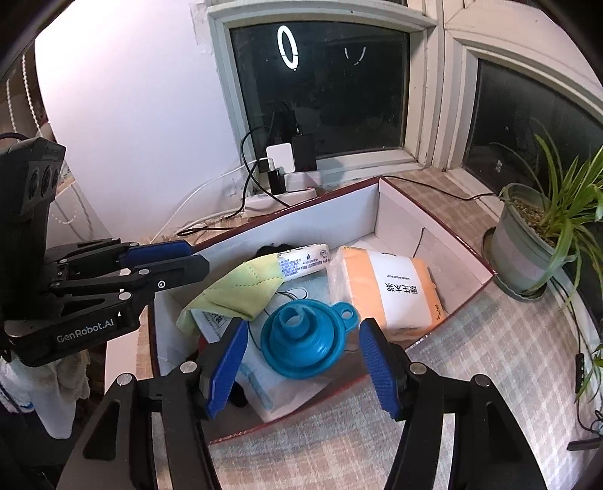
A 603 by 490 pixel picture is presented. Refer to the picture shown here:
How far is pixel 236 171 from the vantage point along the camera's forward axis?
35.9 centimetres

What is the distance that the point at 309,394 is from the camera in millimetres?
152

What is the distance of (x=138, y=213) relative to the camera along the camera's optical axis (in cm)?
33.9

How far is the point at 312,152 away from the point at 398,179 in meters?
0.201

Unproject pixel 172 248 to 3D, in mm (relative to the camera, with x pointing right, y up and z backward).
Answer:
(-100, 10, -160)

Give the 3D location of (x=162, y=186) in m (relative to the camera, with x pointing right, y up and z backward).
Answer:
(-0.235, 0.126, -0.325)

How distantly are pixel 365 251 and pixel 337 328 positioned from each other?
3.33 inches

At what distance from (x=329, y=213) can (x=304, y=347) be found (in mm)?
175

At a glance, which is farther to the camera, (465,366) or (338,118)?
(338,118)

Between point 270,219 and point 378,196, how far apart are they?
5.81 inches

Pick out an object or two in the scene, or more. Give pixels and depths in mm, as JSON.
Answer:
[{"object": "box", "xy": [399, 210], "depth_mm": 265}]

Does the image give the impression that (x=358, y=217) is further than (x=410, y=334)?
Yes

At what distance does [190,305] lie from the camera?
187 millimetres

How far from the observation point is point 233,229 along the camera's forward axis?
23.0 cm

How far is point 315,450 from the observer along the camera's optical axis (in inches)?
6.72

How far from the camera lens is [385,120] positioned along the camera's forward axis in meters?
0.421

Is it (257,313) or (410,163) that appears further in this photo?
(410,163)

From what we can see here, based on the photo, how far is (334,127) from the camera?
0.408 m
